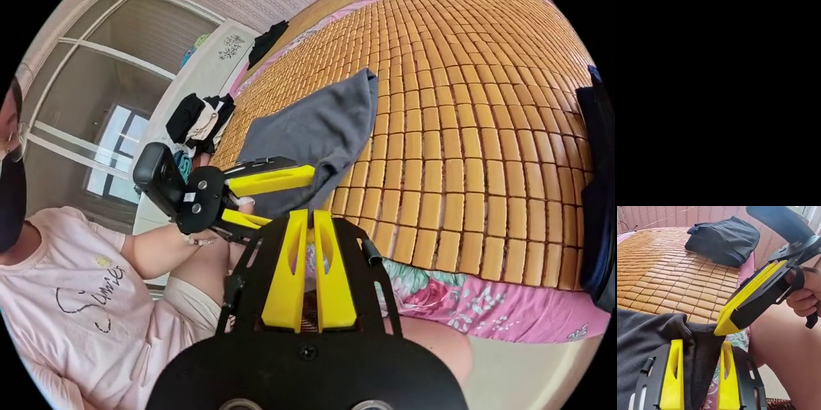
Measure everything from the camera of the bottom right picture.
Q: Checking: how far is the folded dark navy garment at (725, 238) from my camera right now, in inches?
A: 17.9 inches.
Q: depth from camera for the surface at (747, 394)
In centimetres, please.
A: 5.8 centimetres.
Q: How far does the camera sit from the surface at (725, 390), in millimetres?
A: 61 millimetres.
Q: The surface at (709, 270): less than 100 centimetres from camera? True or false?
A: True.
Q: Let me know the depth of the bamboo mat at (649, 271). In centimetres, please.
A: 41.8 centimetres.
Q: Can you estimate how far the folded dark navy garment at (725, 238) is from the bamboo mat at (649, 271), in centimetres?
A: 33.9 centimetres.
